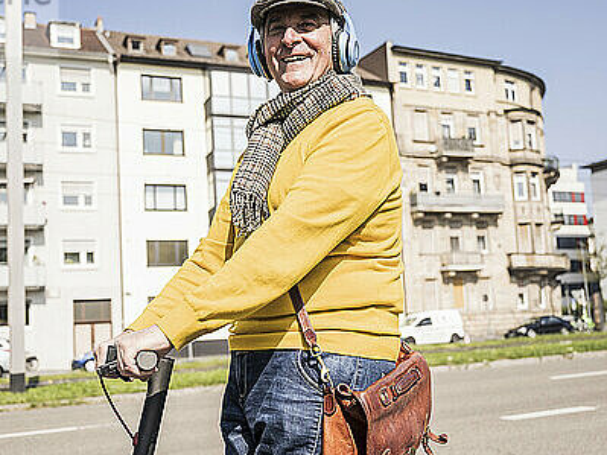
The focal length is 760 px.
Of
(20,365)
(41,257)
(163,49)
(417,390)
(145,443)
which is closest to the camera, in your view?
(145,443)

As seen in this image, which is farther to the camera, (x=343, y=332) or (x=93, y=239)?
(x=93, y=239)

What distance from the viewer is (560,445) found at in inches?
284

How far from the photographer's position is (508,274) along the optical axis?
50821 millimetres

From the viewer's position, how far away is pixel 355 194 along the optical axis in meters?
1.89

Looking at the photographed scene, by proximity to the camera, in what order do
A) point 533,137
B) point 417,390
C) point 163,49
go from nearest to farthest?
1. point 417,390
2. point 163,49
3. point 533,137

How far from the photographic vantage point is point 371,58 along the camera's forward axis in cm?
5153

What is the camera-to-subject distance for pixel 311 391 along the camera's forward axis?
186 cm

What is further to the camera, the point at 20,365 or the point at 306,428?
the point at 20,365

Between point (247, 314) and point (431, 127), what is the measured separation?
49223 millimetres

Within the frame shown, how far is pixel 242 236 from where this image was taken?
84.4 inches

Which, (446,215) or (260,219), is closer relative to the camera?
(260,219)

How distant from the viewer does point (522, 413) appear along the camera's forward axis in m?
9.46

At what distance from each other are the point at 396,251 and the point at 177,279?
2.24 ft

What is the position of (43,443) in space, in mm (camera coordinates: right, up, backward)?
(-2962, -2459, -8530)

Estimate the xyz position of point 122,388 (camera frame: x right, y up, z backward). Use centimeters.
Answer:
(-335, -299, -1394)

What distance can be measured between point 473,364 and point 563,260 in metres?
37.4

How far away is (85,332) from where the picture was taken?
36.6 m

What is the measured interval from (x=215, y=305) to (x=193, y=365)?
20.8 meters

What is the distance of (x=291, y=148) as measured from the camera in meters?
2.09

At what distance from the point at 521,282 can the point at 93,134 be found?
2954cm

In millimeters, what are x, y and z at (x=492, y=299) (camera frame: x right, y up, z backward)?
(12262, -4657, -49650)

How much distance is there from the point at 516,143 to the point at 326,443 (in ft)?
177
